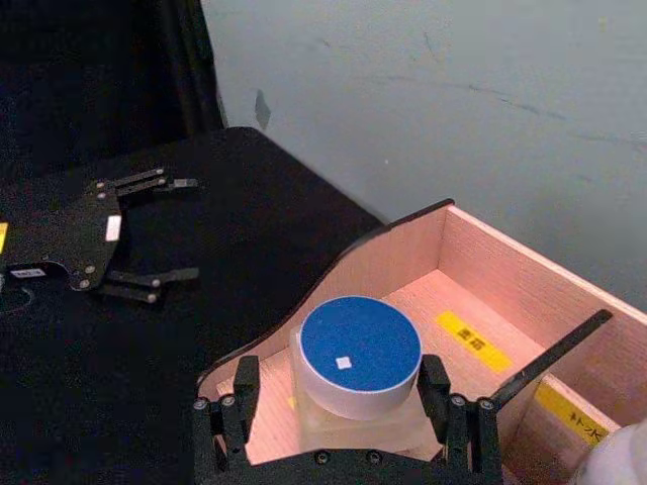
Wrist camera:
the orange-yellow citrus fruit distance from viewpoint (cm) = No orange-yellow citrus fruit visible
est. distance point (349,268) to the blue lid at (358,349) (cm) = 8.8
